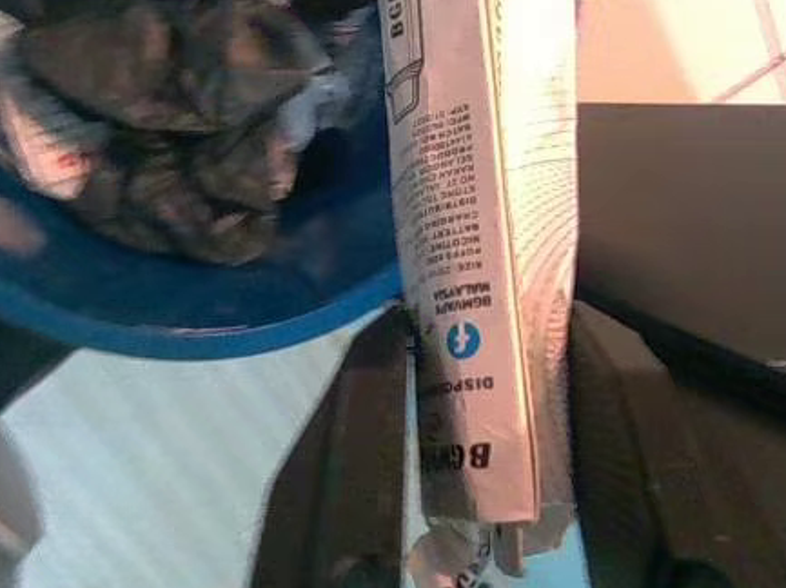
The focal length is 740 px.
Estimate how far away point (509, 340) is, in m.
0.09
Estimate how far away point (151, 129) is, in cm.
37.2
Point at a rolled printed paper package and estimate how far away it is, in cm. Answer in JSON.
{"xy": [474, 149], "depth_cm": 9.2}
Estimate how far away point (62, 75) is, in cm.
35.5
